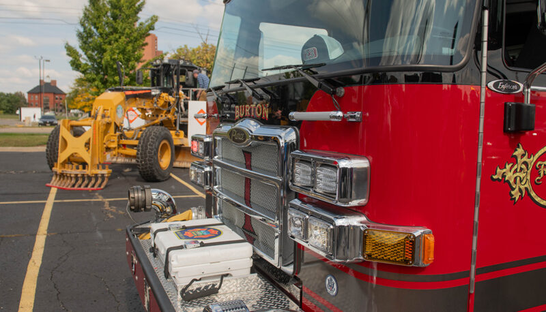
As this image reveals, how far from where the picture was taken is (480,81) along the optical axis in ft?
5.26

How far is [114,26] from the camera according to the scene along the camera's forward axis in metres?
18.4

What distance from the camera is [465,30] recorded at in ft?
5.23

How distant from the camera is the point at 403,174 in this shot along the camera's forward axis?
160 cm

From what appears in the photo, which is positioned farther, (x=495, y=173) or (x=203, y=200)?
(x=203, y=200)

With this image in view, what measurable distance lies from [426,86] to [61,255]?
4.49 meters

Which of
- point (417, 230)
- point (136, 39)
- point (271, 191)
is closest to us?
point (417, 230)

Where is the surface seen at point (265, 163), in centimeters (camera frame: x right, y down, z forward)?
(-4, 4, 229)

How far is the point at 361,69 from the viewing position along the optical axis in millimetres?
1658

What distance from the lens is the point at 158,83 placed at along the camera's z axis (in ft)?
39.8

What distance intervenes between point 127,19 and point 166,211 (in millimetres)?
17608

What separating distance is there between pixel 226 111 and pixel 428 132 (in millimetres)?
1662

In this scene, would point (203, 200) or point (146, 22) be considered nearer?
point (203, 200)

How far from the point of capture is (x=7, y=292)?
3.71 meters

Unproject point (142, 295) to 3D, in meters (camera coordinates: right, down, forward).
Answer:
(-0.82, 0.88, 2.55)

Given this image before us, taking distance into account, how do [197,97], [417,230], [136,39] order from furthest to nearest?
[136,39] → [197,97] → [417,230]

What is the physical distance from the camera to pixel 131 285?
3955 millimetres

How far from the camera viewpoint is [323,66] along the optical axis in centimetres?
193

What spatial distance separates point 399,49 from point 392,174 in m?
0.49

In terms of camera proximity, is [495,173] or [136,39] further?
[136,39]

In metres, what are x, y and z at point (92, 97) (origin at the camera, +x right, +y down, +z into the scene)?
(-9.69, -3.13, 21.83)

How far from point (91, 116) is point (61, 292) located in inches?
239

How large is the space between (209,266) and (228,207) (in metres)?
0.75
